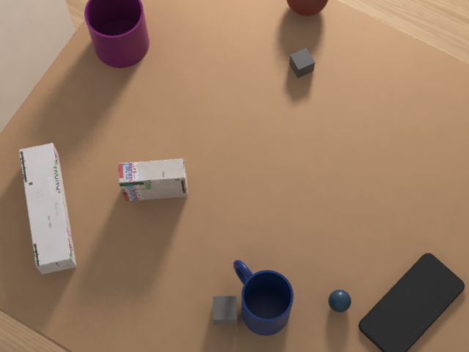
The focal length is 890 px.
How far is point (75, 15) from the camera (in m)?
2.170
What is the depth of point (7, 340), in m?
1.880
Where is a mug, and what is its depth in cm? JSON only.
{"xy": [264, 299], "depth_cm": 121.2}
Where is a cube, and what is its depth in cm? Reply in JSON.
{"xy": [225, 310], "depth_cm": 117.8}
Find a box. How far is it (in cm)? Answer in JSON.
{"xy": [47, 209], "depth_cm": 122.1}
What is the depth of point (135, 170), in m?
1.207
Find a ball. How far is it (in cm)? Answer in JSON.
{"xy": [339, 301], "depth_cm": 118.4}
